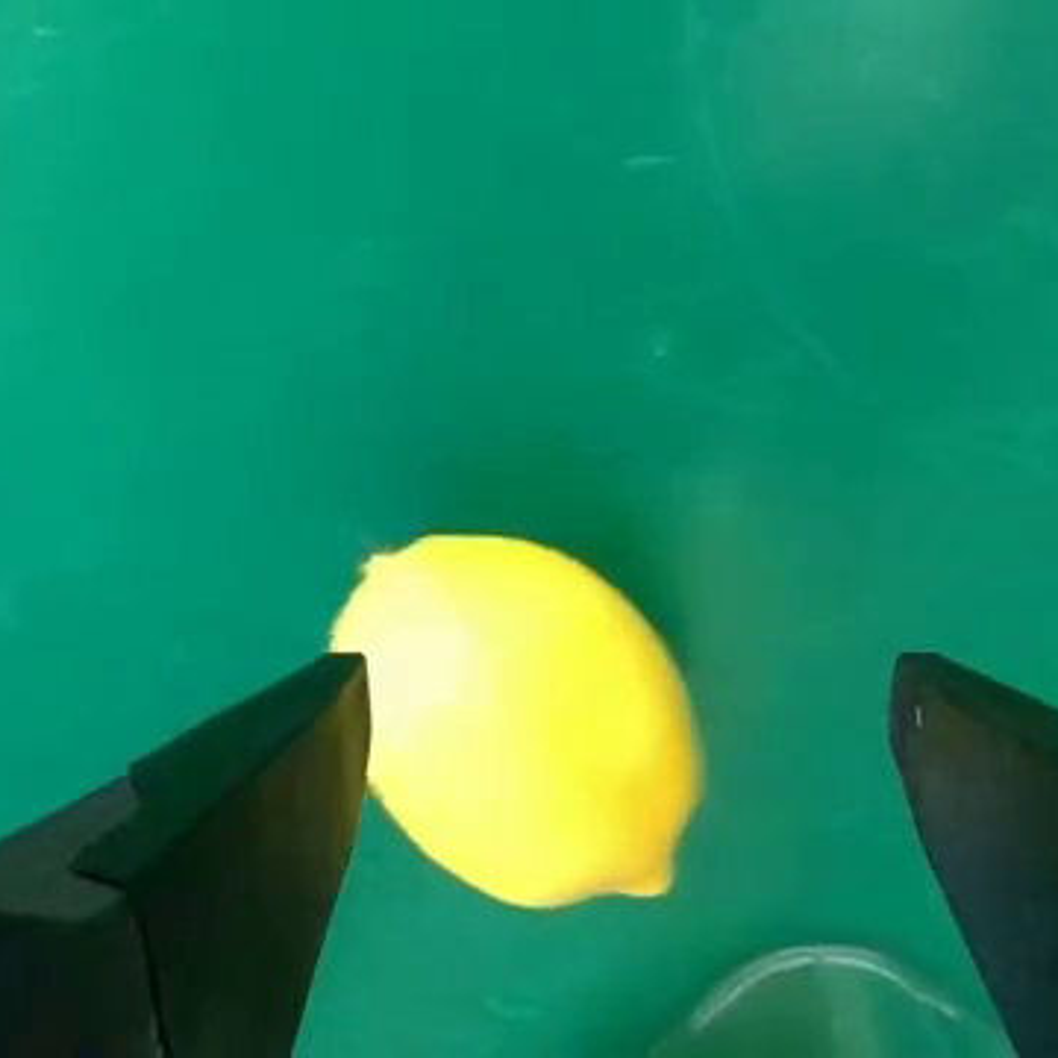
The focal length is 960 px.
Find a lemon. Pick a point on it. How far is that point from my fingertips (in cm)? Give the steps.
Where the fingertips would meet: at (644, 704), depth ~ 11.0 cm
Lemon: at (533, 762), depth ~ 14.4 cm
Ahead = object depth - fingertip depth = 14.4 - 11.0 = 3.4 cm
Right of the fingertips ~ -1.3 cm
Down from the fingertips ~ 1.5 cm
Distance = sqrt(ahead**2 + right**2 + down**2) = sqrt(3.4**2 + (-1.3)**2 + 1.5**2) = 3.9 cm
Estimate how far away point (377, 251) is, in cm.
16.3
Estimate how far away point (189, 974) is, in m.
0.07
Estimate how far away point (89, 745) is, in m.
0.20
